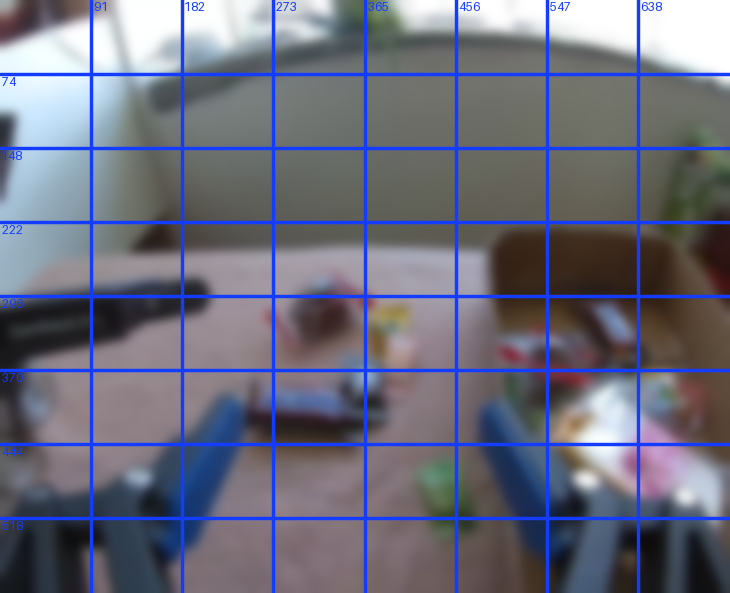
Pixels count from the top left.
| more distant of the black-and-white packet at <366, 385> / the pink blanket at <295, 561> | the black-and-white packet |
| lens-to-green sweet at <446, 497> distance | 0.183 meters |
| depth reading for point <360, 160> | 0.703 meters |
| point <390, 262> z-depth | 0.345 meters |
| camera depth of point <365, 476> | 0.202 meters |
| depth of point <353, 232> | 0.816 meters |
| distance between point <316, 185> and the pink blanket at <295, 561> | 0.696 meters |
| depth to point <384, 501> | 0.189 meters |
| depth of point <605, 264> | 0.263 meters |
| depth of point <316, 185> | 0.753 meters |
